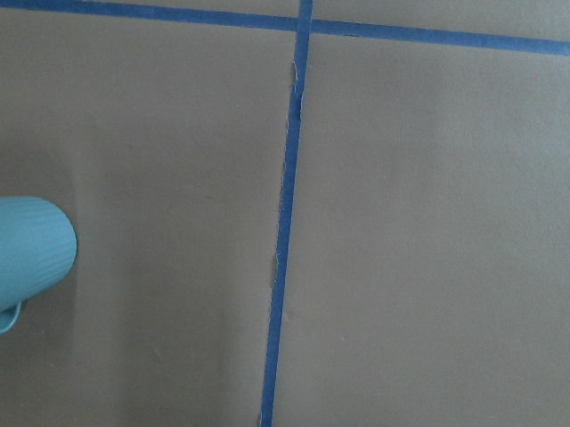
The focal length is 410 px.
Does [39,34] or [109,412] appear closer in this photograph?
[39,34]

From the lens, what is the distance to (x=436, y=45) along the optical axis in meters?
0.32

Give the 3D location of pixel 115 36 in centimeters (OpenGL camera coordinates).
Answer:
(-13.3, 13.7, -32.1)

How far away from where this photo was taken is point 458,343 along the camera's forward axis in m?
0.34

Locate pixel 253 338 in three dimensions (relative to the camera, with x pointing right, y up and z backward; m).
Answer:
(-0.027, -0.105, -0.341)

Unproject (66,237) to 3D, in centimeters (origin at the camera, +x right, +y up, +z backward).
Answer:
(-17.0, -2.0, -31.9)

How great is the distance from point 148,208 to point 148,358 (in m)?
0.13

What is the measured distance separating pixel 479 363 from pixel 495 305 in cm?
5.0

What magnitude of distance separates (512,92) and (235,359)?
308 mm

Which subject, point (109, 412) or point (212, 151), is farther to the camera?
point (109, 412)

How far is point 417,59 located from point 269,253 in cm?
19.1

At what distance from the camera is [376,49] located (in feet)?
1.04

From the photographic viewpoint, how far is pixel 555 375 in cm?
34.0

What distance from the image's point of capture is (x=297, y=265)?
33.5 cm

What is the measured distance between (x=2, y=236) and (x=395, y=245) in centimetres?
28.0

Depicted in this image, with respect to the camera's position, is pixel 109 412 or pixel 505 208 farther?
pixel 109 412

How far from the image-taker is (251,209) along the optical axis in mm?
332

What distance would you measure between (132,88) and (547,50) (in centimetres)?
32.4

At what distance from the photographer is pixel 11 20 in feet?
1.05

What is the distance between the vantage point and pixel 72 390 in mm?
348

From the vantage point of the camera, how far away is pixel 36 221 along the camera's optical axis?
0.30 m
